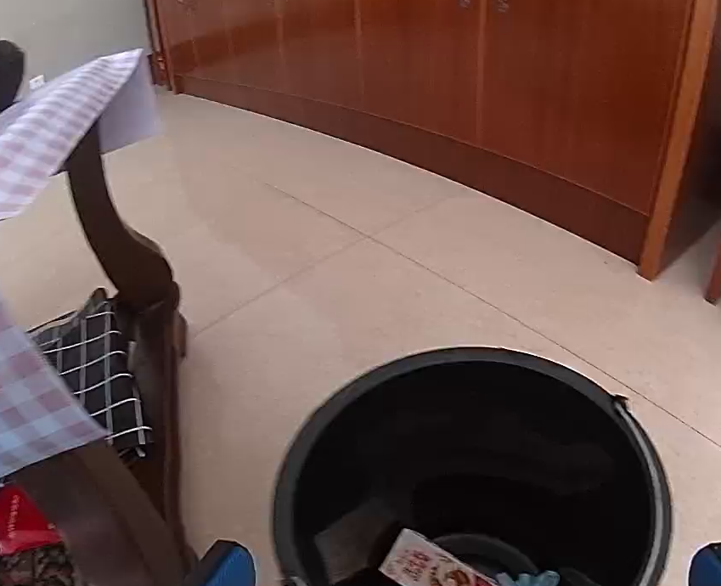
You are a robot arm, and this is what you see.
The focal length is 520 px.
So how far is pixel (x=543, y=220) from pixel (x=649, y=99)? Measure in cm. It's about 34.7cm.
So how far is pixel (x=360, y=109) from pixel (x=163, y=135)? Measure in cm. It's about 90.7cm.
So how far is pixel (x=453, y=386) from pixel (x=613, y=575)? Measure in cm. It's about 18.3cm.
